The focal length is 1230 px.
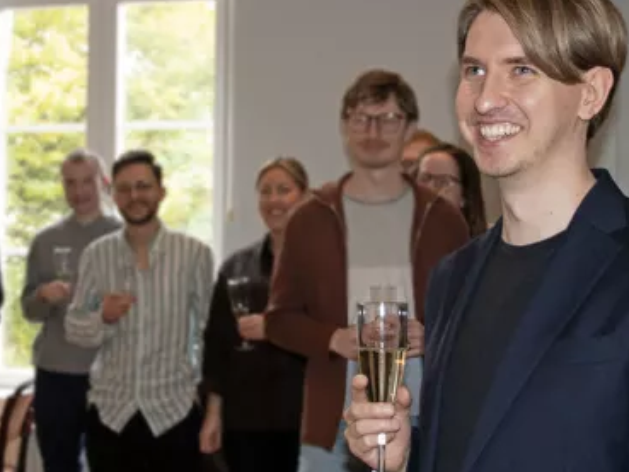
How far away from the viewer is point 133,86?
5.97 m

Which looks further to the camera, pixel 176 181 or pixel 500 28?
pixel 176 181

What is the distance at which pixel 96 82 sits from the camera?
5.97 metres

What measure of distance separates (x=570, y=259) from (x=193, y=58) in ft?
15.4

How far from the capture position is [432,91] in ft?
16.7

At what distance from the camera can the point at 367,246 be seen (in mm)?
3040

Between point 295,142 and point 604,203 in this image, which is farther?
point 295,142

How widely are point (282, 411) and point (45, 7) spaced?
2.86 m

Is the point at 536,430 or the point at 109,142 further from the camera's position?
the point at 109,142

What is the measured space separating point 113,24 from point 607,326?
4956mm

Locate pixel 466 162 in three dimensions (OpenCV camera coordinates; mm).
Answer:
(454, -219, 3689)

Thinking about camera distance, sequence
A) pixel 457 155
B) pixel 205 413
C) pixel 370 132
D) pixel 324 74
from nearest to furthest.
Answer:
pixel 370 132, pixel 457 155, pixel 205 413, pixel 324 74

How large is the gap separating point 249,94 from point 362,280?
2414mm

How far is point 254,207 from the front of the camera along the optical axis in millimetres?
5263

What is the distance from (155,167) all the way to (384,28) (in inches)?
51.3

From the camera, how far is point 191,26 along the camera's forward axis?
589cm

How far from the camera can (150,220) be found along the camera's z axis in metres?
4.45

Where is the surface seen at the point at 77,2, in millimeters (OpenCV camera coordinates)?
(-1171, -1155, 6026)

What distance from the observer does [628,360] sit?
4.18ft

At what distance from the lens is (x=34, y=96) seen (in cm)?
609

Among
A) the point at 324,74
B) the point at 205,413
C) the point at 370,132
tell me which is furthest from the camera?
the point at 324,74

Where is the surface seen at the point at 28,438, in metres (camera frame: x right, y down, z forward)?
(-1.26, 0.89, 5.34)

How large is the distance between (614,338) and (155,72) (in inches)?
191
